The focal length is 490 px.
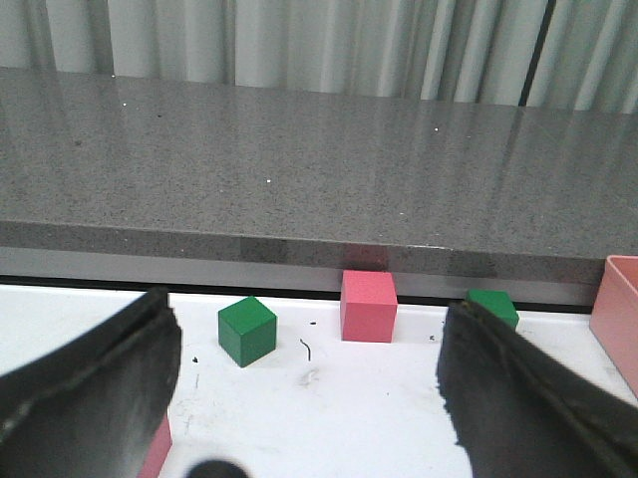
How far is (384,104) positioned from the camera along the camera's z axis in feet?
3.56

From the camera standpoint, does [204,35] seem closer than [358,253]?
No

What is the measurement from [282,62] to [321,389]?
2.710ft

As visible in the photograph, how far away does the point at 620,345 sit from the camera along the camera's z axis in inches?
22.19

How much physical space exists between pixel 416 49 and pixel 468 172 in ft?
1.48

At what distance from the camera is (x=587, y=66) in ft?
3.67

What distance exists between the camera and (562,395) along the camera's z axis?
7.3cm

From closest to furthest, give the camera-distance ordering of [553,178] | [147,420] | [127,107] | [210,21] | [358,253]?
[147,420], [358,253], [553,178], [127,107], [210,21]

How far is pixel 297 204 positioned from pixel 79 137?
0.41 metres

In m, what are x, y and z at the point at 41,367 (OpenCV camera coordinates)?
(-0.041, 0.022, 0.072)

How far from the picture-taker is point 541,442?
7.6 cm

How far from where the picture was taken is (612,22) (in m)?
1.06

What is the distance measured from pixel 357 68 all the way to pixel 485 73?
0.31m

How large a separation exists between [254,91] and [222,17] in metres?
0.18

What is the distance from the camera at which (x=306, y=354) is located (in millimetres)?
562

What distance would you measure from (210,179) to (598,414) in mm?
676

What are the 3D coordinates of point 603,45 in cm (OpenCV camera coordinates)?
(62.4, -37.8, 108.4)

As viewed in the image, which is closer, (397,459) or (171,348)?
(171,348)

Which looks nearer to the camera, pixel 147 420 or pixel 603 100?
pixel 147 420

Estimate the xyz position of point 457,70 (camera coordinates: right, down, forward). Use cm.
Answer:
(32.1, -34.3, 114.8)

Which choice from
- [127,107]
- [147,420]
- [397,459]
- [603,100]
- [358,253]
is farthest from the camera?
[603,100]

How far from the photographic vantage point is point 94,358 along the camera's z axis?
0.08 meters

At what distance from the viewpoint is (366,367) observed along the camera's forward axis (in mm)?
551
